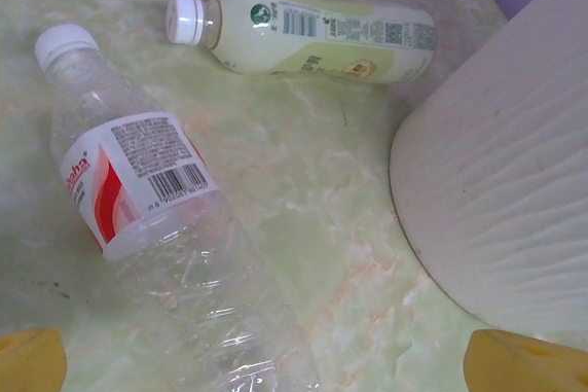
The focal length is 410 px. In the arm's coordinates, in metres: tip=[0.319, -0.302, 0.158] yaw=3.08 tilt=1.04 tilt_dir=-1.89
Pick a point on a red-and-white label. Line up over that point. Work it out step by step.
Red-and-white label: pixel (132, 167)
Going straight down, the gripper lands at: (164, 365)
Error right in the picture: about -0.033 m
Error up in the picture: about 0.077 m
Picture right, in the arm's axes = (cos(yaw), sin(yaw)) = (cos(3.08), sin(3.08)) = (-0.998, 0.062)
Picture up, in the arm's axes = (-sin(yaw), cos(yaw)) = (-0.062, -0.998)
Move = error right * picture right + error up * picture up = -0.033 * (-0.998, 0.062) + 0.077 * (-0.062, -0.998) = (0.028, -0.079) m
Target = tip + move = (0.319, -0.302) + (0.028, -0.079) = (0.347, -0.381) m
Length of the move = sqrt(0.028^2 + (-0.079)^2) = 0.084 m
Lined up to begin with (within 0.02 m)? 0.084 >= 0.02, so no
